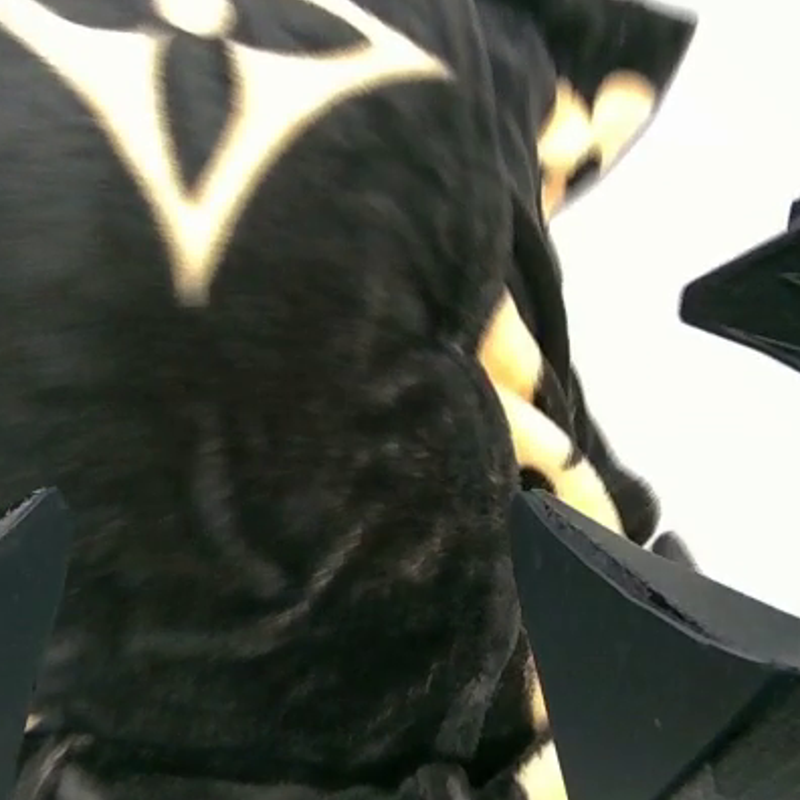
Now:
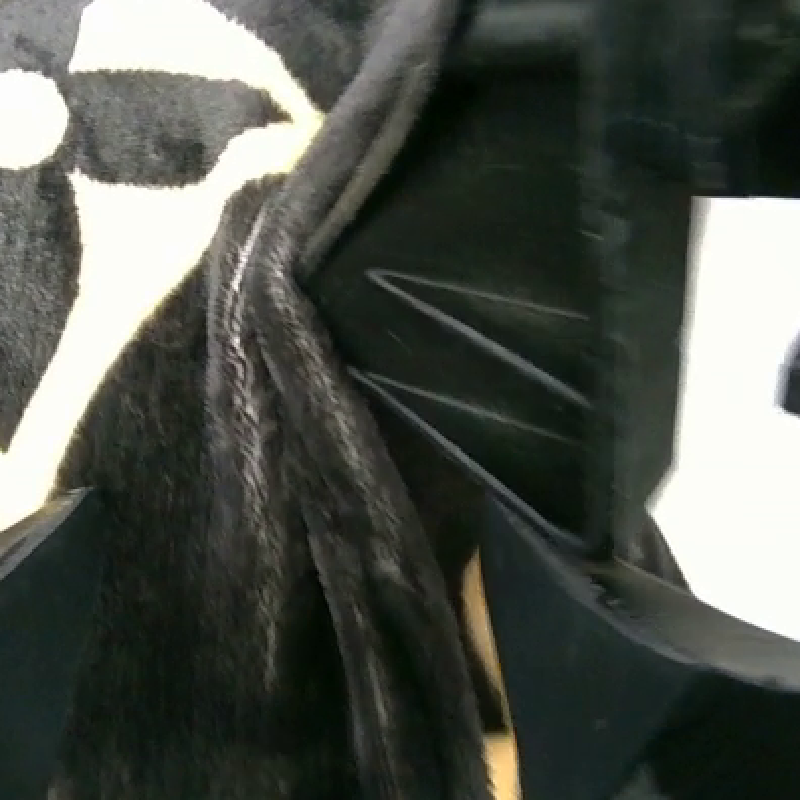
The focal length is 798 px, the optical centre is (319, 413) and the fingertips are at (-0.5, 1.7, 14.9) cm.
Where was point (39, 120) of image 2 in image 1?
[209, 8]
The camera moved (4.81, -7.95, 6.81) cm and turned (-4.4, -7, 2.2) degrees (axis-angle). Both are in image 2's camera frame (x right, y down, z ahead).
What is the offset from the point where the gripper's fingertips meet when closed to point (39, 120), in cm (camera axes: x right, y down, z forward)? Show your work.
Match in image 1: (209, 8)
Lens distortion: small
Corrected for the turn = (209, 8) rotated by (4.4, 7, -2.2) degrees = (287, -65)
Parallax in x = 287 − 39 = 248 px
Pixels from centre = 287 − 319 = -32 px
Depth = (focal length × move right − pixels from centre × move ahead) / parallax = (798 × 4.81 − (-32) × 6.81) / 248 = (3838.38 − (-217.92)) / 248 = 4056.3 / 248 = 16.4 cm
Right of the camera = (x − centre x) × depth / focal length = (39 − 319) × 16.4 / 798 = -5.8 cm
Down from the camera = (y − centre y) × depth / focal length = (120 − 413) × 16.4 / 798 = -6.0 cm
Offset = (right, down, depth) − fingertips = (-5.8, -6.0, 16.4) − (-0.5, 1.7, 14.9) = (-5.3, -7.7, 1.5) cm
Is that point where the fingertips would close? no
